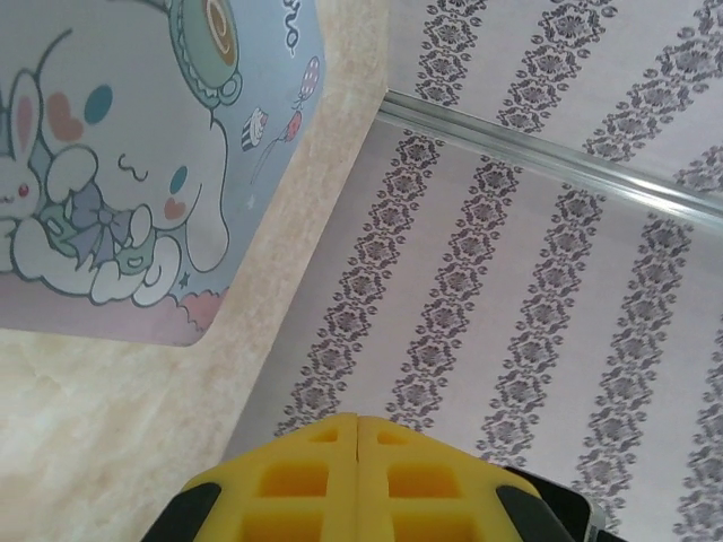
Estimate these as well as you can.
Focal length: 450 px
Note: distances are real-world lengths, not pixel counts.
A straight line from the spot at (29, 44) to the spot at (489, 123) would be 71.4 cm long.
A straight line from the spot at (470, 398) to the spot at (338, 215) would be 33.8 cm long.
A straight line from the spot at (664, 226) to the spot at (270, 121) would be 72.4 cm long.
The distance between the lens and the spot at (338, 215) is 70.5 cm.
